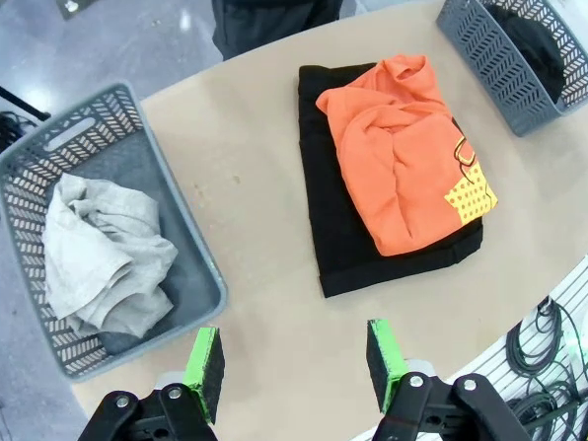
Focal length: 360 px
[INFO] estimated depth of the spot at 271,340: 18.0 in
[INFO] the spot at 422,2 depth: 23.1 in
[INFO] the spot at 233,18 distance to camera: 28.0 in
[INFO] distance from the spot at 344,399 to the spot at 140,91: 58.7 in
